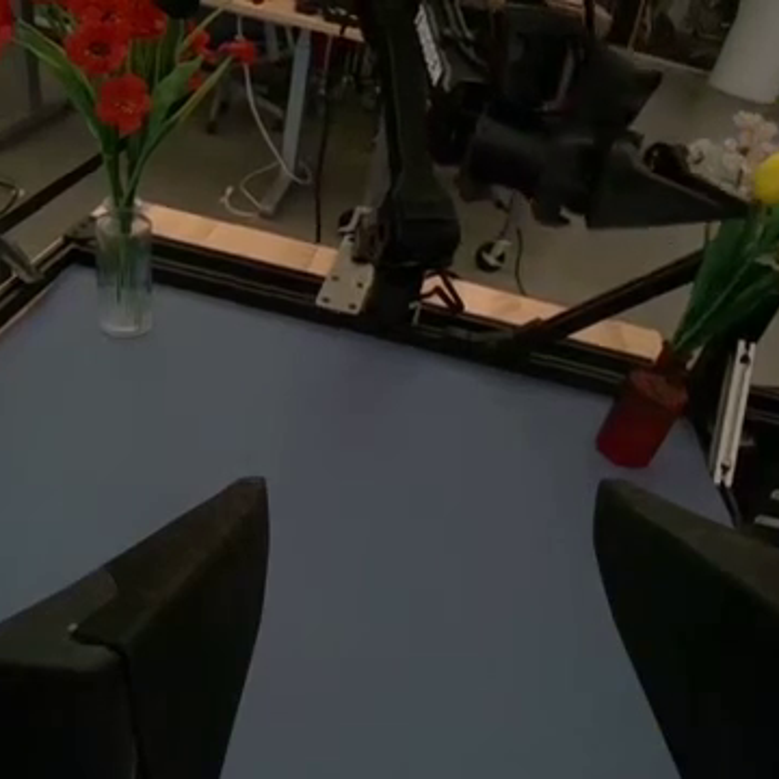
Input: What is the distance between the camera and the red vase at (641, 416)? Give it in cm.
Output: 66
Input: What is the true length of the red vase at (641, 416), not its size in pixels? Give it in cm.
Output: 12
Input: gripper aperture needed for the red vase at (641, 416)? Give it in cm.
Output: 6
